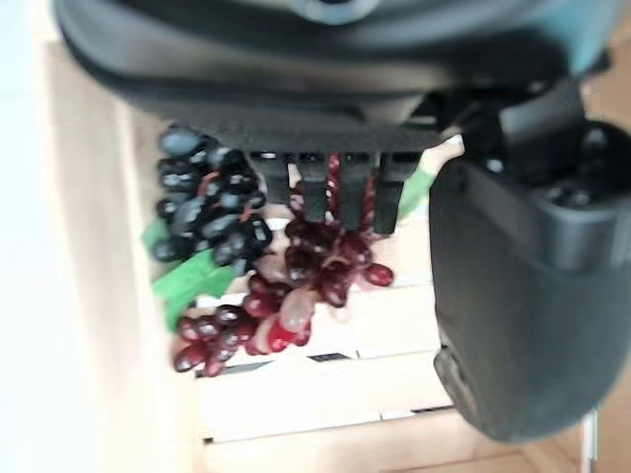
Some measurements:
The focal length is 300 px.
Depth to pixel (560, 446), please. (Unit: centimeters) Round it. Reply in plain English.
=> Relative to the camera, pixel (560, 446) sits at a depth of 24 cm.
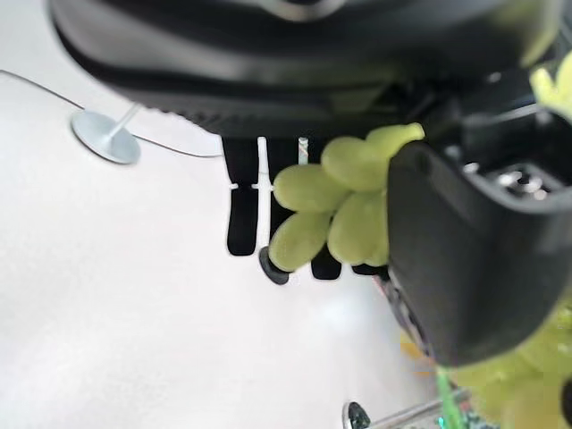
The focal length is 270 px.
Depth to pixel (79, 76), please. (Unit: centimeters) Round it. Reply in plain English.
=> Relative to the camera, pixel (79, 76) sits at a depth of 109 cm.
